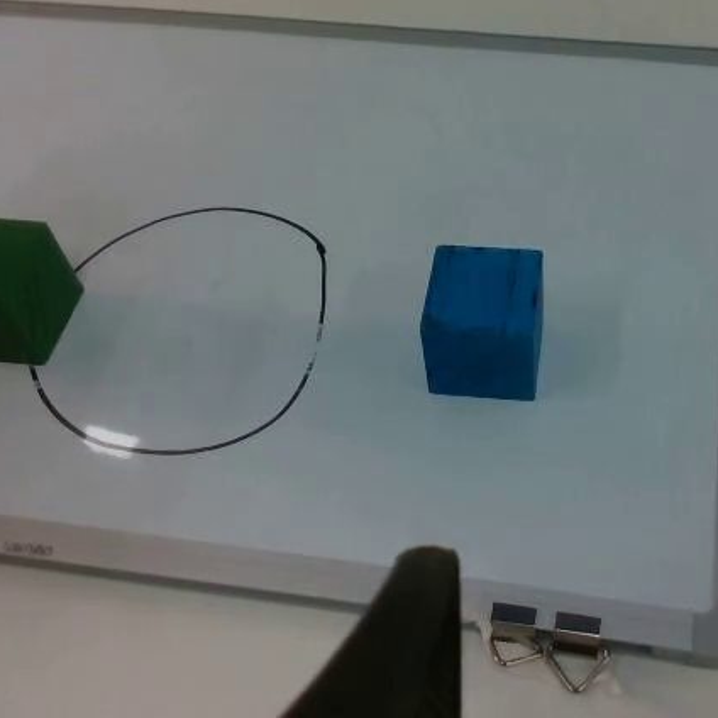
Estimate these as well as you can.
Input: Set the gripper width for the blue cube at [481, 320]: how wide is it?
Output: 5.1 cm
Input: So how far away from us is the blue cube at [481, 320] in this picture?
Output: 43.0 cm
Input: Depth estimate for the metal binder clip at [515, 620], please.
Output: 39.4 cm
